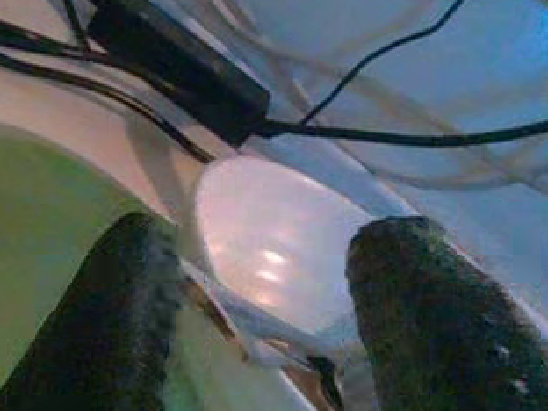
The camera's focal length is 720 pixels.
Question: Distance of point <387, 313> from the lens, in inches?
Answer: Close to 3.5 in.

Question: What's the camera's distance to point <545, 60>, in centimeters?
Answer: 45.4 cm or so.

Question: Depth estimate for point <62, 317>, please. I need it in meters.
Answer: Roughly 0.076 m.

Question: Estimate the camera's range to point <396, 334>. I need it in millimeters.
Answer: Close to 86 mm.

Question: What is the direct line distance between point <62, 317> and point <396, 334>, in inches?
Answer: It comes to 1.5 in.

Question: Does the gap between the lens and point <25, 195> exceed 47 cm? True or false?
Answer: False.

